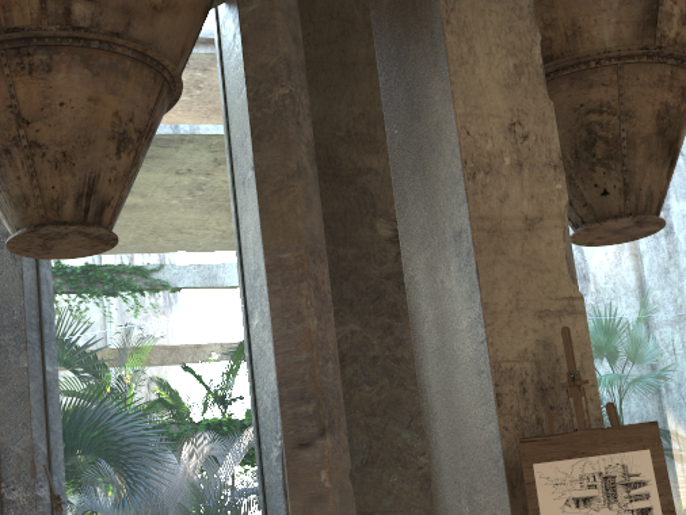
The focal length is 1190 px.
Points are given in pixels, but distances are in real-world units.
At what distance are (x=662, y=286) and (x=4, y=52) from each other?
49.9m

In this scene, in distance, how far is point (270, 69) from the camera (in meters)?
8.17

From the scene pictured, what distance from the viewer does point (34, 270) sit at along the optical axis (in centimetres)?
1147

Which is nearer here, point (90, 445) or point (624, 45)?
point (624, 45)

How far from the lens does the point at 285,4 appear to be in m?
8.35

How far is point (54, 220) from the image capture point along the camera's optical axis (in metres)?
8.65

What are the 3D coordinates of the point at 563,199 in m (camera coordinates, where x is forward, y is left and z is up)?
(6.78, -1.25, 0.32)

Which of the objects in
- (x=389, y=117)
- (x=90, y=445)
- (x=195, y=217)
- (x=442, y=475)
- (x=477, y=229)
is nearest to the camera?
(x=477, y=229)

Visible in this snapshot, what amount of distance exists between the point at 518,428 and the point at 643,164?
4.42 meters

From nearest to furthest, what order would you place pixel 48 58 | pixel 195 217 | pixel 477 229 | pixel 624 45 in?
1. pixel 477 229
2. pixel 48 58
3. pixel 624 45
4. pixel 195 217

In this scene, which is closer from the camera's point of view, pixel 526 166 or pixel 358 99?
pixel 526 166

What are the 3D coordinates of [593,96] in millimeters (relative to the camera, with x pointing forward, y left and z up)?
(9937, -2063, 1316)

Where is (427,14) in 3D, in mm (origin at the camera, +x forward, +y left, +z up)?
(7097, -497, 1419)

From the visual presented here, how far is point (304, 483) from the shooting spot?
7.44 m

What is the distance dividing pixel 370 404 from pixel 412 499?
90cm

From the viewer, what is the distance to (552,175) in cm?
680

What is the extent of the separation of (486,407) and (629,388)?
45.1 meters

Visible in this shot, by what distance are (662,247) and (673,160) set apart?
47235 mm

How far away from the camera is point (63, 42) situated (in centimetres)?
846

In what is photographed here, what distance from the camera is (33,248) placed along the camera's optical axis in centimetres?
901

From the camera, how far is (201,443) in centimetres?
4307

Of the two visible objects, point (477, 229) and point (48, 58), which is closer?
point (477, 229)

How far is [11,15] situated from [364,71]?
3.42 metres
